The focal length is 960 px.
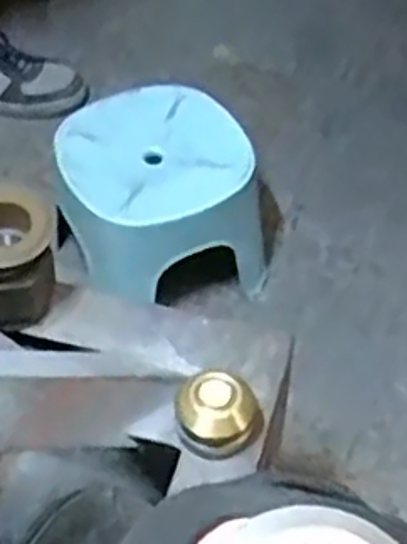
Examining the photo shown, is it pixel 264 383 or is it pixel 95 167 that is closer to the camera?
pixel 264 383

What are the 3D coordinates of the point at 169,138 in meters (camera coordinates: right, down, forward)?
(-0.040, -0.155, 1.117)

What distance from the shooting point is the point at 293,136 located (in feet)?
4.629

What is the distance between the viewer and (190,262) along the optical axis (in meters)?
1.140

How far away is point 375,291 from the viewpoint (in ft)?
3.958

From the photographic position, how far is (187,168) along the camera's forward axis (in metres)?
1.093

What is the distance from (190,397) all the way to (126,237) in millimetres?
367

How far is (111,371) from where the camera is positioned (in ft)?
2.520

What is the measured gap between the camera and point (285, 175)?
54.19 inches

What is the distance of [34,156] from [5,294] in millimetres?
622

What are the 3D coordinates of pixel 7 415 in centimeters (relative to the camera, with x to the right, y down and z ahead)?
(-14.5, 10.7, 70.7)

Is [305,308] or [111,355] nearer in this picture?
[111,355]

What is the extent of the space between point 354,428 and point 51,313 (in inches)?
16.82

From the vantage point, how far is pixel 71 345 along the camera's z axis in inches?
32.80

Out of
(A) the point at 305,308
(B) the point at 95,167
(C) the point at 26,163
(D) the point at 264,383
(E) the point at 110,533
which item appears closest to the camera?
(E) the point at 110,533

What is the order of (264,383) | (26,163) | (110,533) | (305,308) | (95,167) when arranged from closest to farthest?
(110,533) → (264,383) → (95,167) → (305,308) → (26,163)

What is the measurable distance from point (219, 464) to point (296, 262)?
0.535 m

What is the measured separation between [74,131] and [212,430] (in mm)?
488

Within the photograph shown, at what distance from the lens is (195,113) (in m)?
1.134

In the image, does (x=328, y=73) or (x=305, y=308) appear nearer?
(x=305, y=308)

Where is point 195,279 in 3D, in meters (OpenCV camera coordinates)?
(-0.010, 0.009, 1.163)

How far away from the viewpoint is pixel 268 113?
141.7cm

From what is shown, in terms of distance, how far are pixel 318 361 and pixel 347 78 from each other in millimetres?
490
